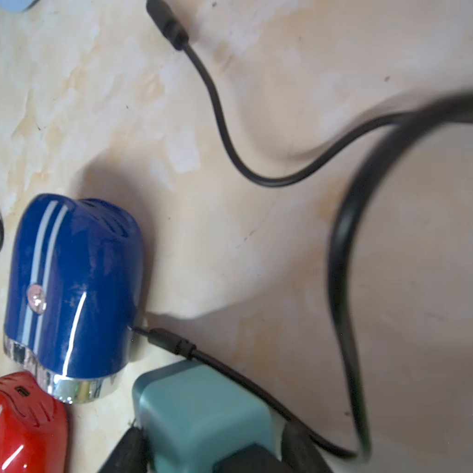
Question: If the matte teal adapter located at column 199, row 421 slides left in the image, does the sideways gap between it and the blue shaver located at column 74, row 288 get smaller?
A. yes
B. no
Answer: A

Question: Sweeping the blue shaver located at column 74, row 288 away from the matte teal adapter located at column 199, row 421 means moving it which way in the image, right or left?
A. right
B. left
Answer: B

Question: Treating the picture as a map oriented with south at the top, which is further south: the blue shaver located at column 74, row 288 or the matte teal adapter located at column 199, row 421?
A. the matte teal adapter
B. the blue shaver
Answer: B

